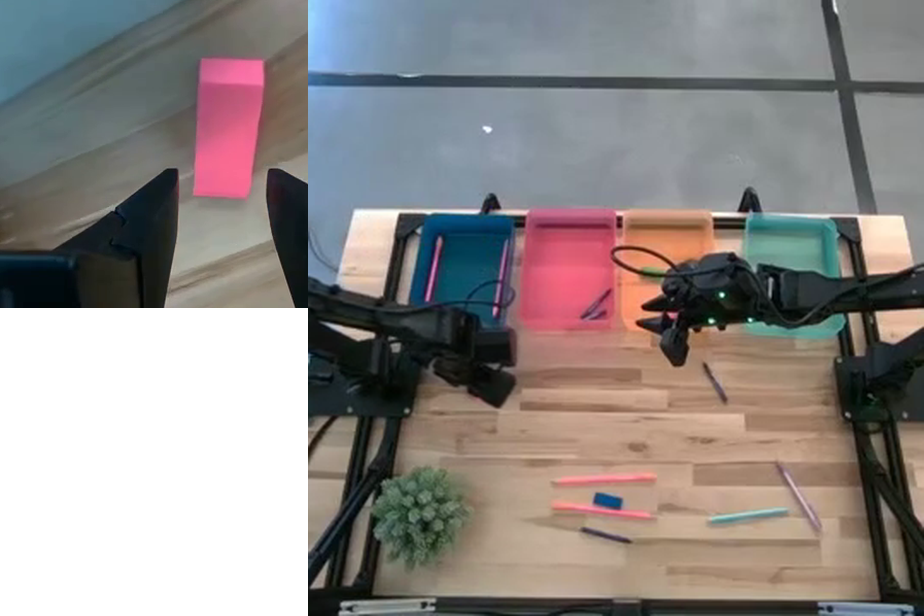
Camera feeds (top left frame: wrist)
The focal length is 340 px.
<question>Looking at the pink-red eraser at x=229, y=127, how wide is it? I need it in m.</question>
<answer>About 0.021 m.</answer>
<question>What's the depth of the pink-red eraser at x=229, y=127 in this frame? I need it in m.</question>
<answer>About 0.115 m.</answer>
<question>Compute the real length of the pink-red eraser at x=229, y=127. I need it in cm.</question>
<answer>About 5.2 cm.</answer>
